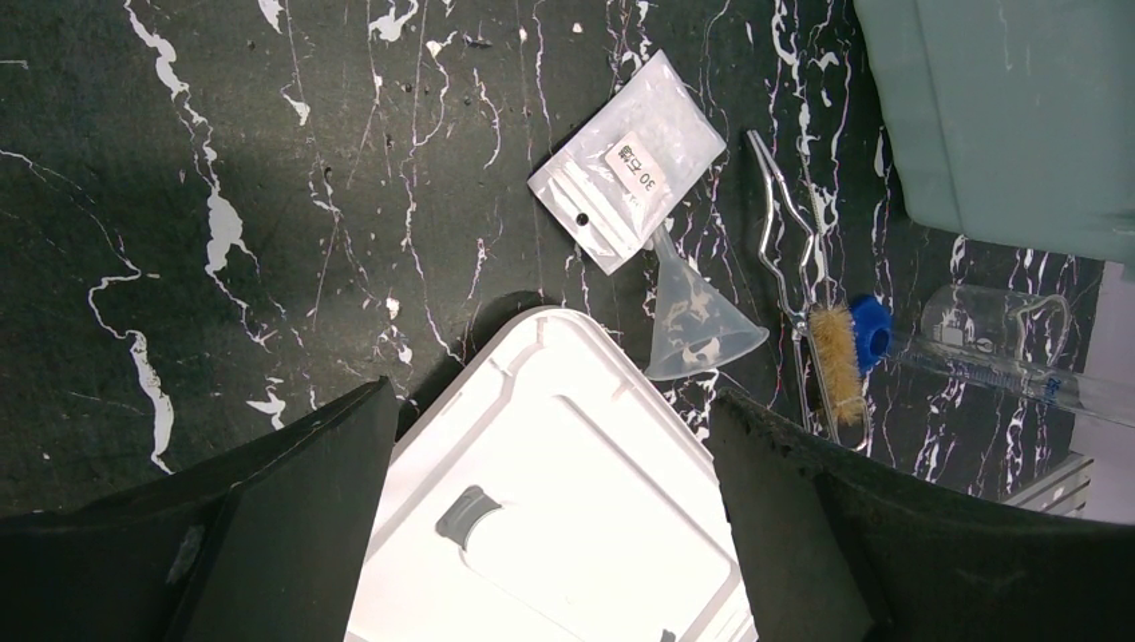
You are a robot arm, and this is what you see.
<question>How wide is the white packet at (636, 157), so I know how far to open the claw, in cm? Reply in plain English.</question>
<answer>Edge to edge, the white packet at (636, 157) spans 5.7cm.</answer>
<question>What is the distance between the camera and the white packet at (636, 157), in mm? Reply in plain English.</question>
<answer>Measured from the camera, the white packet at (636, 157) is 268mm away.</answer>
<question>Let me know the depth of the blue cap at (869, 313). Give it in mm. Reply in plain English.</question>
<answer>The blue cap at (869, 313) appears at a camera distance of 385mm.</answer>
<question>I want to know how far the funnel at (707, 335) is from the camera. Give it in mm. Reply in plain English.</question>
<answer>Along the camera's viewing axis, the funnel at (707, 335) is 322mm out.</answer>
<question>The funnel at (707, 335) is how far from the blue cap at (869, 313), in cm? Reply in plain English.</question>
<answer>In the real scene, the blue cap at (869, 313) and the funnel at (707, 335) are separated by 14.1cm, point to point.</answer>
